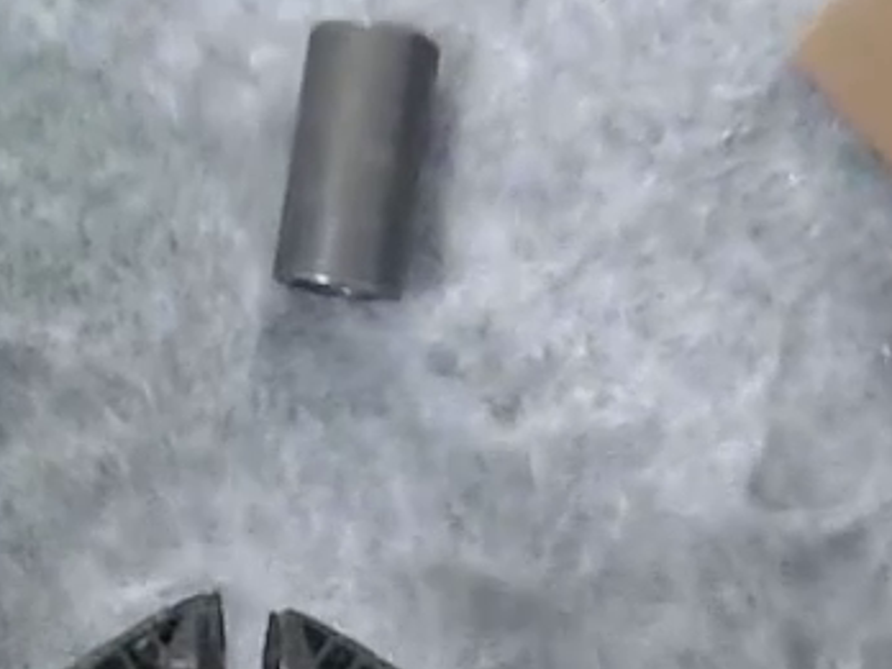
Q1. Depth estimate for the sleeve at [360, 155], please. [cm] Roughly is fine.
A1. 16 centimeters

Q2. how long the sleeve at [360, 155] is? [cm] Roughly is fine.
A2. 4 centimeters

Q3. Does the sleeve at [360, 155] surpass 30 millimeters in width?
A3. no

